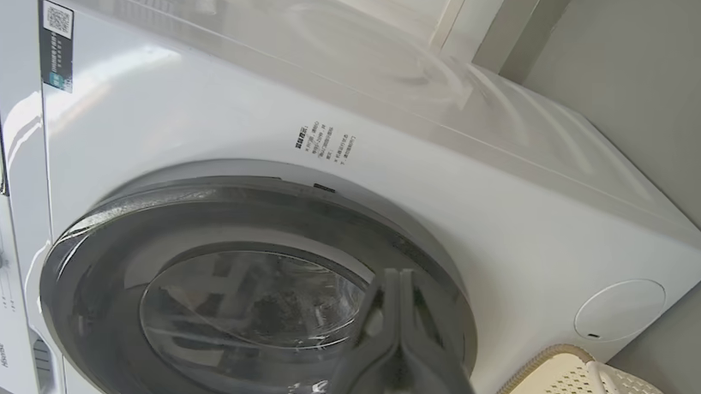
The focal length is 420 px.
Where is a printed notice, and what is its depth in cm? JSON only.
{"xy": [323, 140], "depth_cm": 35.5}
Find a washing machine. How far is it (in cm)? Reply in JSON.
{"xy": [205, 146], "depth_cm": 35.8}
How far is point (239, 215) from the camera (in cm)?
34.1
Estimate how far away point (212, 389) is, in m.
0.55
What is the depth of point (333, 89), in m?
0.35
